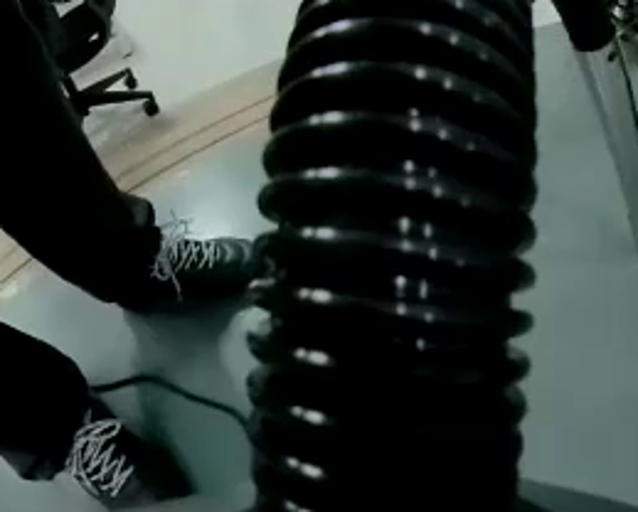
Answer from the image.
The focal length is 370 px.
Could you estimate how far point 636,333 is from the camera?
44.3 centimetres
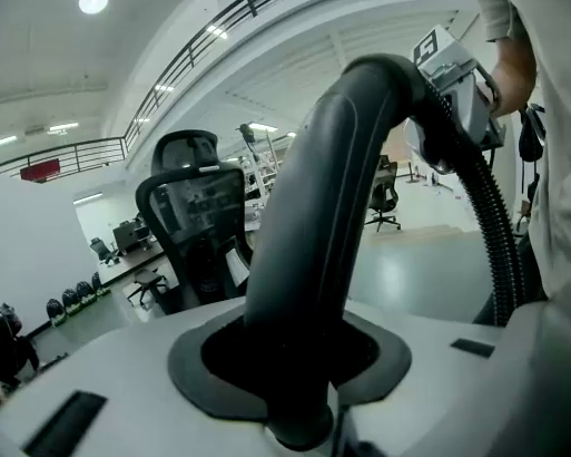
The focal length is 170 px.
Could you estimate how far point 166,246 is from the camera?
56.3 centimetres
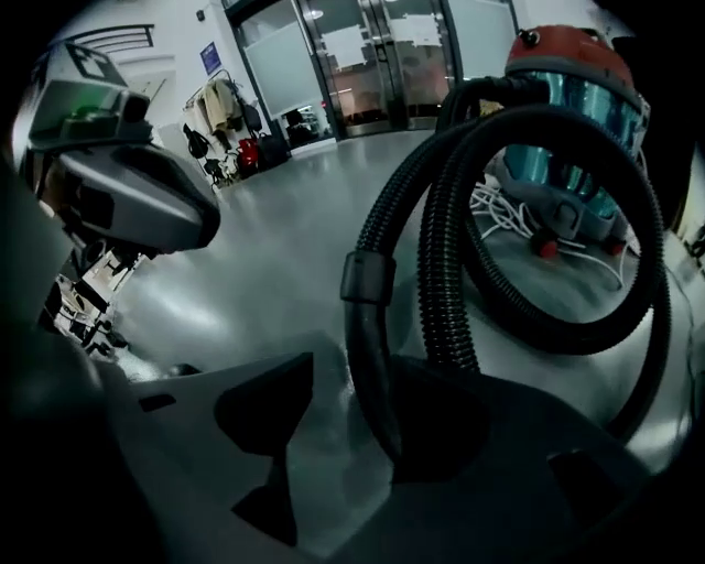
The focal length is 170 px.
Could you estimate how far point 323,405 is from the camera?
16.7 centimetres
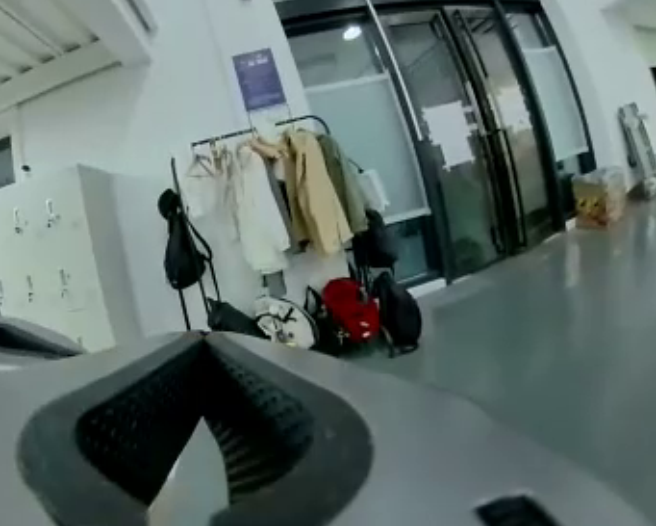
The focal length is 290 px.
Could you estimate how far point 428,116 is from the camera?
257.2 centimetres
